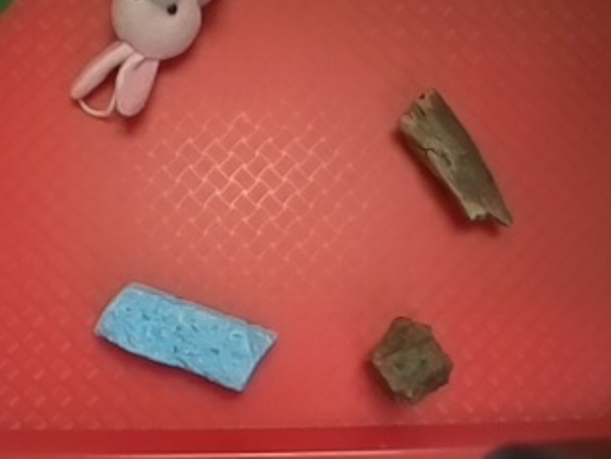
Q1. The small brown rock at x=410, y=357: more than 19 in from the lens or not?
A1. No

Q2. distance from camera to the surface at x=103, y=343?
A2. ~26.9 cm

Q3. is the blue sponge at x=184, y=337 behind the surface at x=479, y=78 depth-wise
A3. No

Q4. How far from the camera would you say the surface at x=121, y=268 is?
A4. ~27.6 cm

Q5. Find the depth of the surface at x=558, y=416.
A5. ~28.8 cm

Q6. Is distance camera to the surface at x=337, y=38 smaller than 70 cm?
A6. Yes

